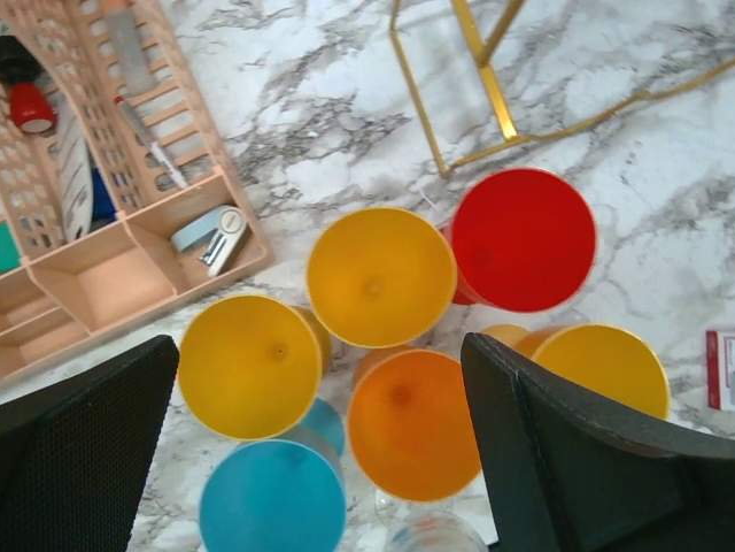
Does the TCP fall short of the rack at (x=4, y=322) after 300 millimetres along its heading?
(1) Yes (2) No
(2)
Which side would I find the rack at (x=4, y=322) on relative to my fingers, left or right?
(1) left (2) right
(1)
